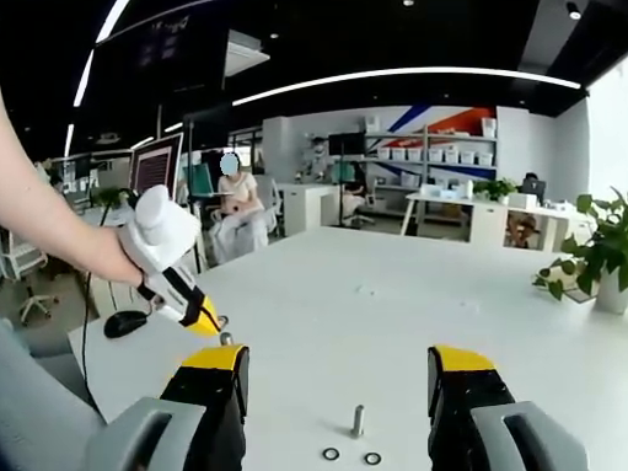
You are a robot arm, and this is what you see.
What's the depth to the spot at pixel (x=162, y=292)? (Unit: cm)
Roughly 25.0 centimeters from the viewpoint.
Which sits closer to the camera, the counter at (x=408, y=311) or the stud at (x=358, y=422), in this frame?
The stud, by the look of it.
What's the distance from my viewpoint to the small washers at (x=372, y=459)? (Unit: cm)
19.9 centimeters or so.
